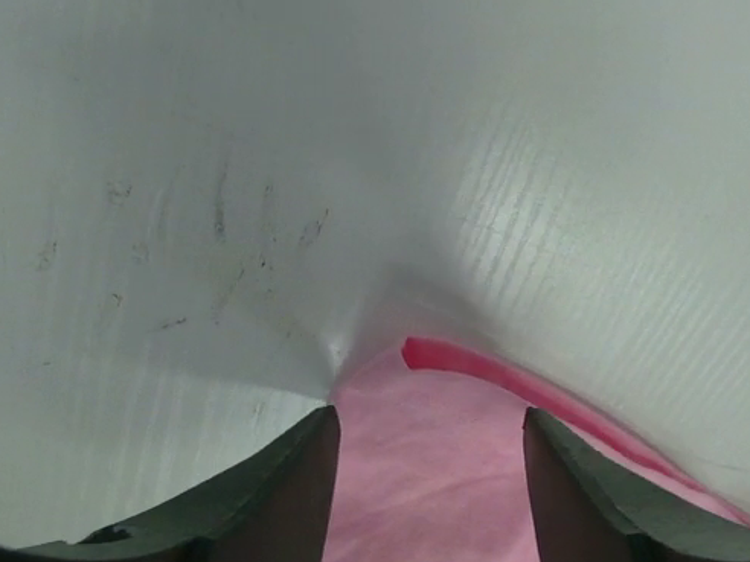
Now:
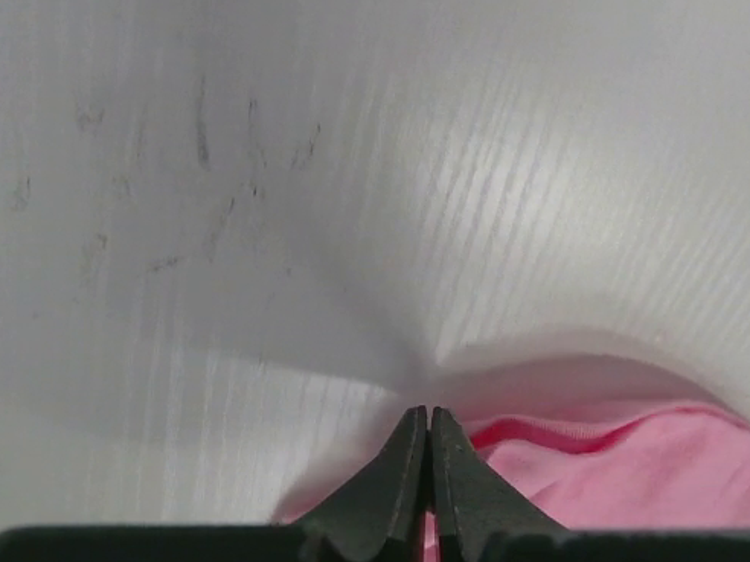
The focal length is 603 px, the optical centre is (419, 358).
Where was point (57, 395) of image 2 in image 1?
[57, 436]
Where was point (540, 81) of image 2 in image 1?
[527, 181]
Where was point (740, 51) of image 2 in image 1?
[702, 165]
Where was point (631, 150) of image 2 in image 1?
[604, 242]
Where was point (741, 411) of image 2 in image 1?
[694, 473]
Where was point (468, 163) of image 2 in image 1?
[459, 247]
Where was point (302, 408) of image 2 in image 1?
hidden
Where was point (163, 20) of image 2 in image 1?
[195, 113]
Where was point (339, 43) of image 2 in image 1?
[351, 140]
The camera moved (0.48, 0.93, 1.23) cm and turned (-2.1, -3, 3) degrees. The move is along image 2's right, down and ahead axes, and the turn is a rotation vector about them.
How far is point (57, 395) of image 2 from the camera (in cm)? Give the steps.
In image 1: (57, 436)
Lens distortion: small
With the camera's turn undone = (57, 436) rotated by (2.1, 3, -3) degrees = (104, 429)
Disparity in x = 104 - 57 = 47 px
Pixels from centre = 104 - 419 = -315 px
Depth = (focal length × move right - pixels from centre × move ahead) / disparity = (603 × 0.48 - (-315) × 1.23) / 47 = (289.44 - (-387.45)) / 47 = 676.89 / 47 = 14.4 cm
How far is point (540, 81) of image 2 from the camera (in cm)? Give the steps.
In image 1: (527, 181)
Lens distortion: small
With the camera's turn undone = (527, 181) rotated by (2.1, 3, -3) degrees = (551, 148)
Disparity in y = 148 - 81 = 67 px
Pixels from centre = 148 - 358 = -210 px
Depth = (focal length × move down - pixels from centre × move ahead) / disparity = (603 × 0.93 - (-210) × 1.23) / 67 = (560.79 - (-258.3)) / 67 = 819.09 / 67 = 12.2 cm
